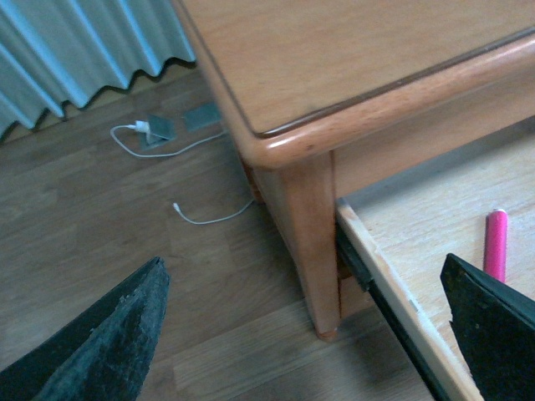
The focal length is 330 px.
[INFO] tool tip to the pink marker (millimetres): 320
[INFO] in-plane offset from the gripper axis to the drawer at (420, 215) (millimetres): right: 157 / down: 122
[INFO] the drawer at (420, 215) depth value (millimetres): 360
